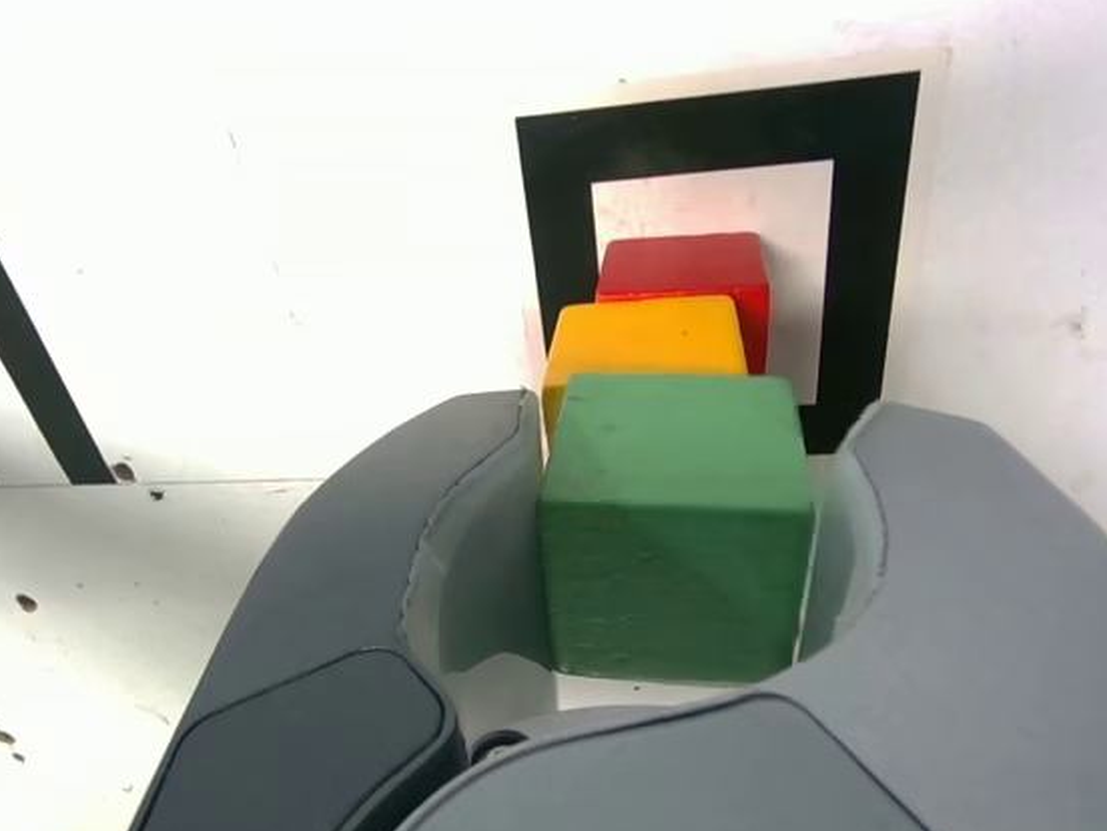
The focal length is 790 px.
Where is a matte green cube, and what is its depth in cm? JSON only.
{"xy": [676, 494], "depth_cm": 11.1}
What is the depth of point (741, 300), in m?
0.177
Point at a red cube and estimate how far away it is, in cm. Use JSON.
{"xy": [720, 263], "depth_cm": 19.0}
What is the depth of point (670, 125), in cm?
19.6
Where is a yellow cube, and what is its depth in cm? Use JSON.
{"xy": [688, 334], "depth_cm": 16.3}
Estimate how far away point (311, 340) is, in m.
0.245
